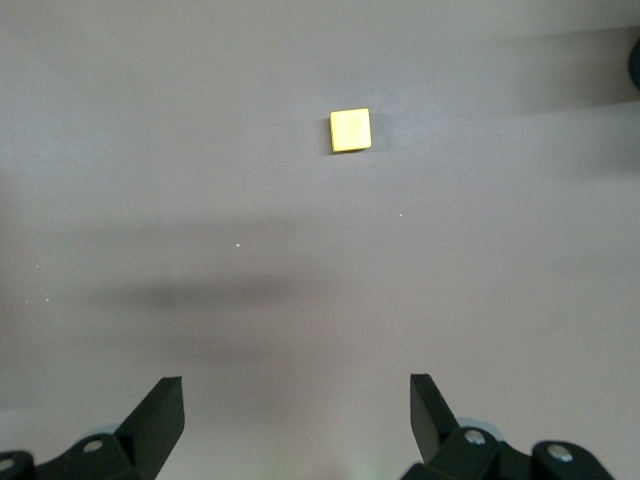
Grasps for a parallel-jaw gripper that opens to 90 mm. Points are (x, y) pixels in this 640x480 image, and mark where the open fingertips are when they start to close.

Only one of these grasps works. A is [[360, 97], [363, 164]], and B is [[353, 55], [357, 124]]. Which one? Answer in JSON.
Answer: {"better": "A", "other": "finger_hits_object"}

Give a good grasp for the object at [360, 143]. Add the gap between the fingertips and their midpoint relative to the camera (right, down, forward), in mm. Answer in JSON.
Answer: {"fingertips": [[323, 135], [374, 129]], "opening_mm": 70, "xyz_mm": [37, -150, 530]}

